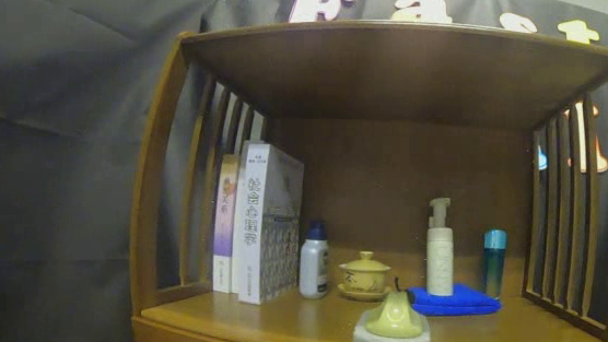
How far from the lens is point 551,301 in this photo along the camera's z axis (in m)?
0.414

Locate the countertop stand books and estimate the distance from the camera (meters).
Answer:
(258, 225), 0.488 meters

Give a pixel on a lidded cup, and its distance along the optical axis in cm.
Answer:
(364, 275), 52.1 cm

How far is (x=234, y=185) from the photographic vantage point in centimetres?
55.2

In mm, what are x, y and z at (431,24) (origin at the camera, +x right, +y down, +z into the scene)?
(125, -188, 344)

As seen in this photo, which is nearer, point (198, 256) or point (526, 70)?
point (526, 70)

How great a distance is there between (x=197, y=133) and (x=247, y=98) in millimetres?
168

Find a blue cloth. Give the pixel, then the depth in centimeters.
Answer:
(454, 299), 44.5 centimeters

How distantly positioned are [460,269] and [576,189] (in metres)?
0.297

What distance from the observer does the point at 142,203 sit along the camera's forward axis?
1.252ft

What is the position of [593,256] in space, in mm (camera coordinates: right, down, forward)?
(344, 113, 317)

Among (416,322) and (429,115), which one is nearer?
(416,322)

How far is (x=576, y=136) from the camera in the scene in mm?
392

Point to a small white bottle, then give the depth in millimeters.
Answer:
(314, 261), 533 millimeters

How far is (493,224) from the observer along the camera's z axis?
595 millimetres

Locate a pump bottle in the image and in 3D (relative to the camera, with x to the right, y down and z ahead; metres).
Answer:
(440, 247), at (0.216, 0.141, 0.533)

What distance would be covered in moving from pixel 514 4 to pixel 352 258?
131.8 cm

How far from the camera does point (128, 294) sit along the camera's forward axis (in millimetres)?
896

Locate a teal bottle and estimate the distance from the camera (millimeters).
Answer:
(495,260), 493 millimeters

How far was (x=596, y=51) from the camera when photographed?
11.21 inches

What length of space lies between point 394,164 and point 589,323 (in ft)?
1.554

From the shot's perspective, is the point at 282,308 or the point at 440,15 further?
the point at 440,15

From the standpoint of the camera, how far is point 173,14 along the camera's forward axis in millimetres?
1153
